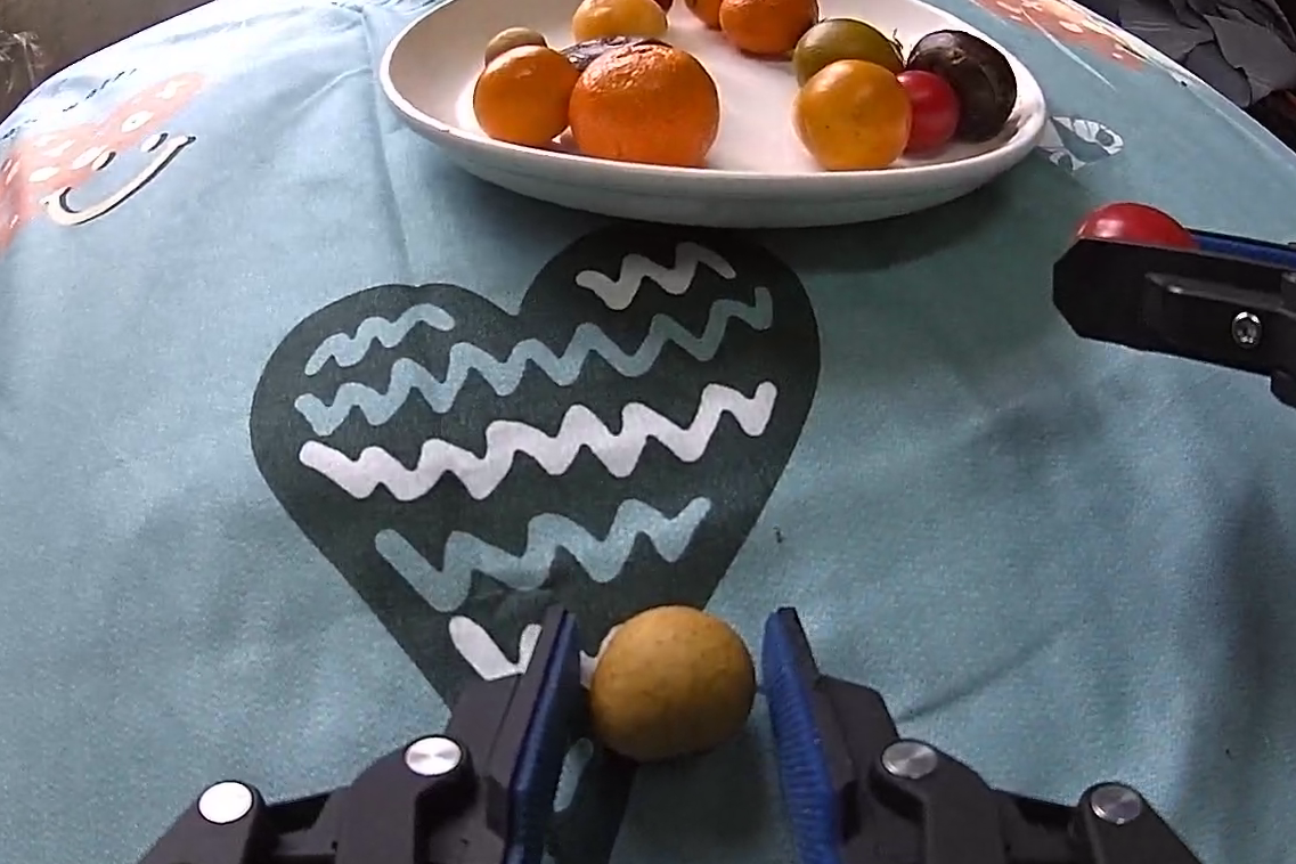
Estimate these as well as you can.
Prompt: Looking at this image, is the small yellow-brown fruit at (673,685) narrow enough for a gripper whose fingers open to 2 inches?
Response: Yep

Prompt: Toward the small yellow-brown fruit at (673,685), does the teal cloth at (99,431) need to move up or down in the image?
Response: Down

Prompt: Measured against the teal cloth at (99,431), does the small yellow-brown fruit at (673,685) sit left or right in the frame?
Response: Right

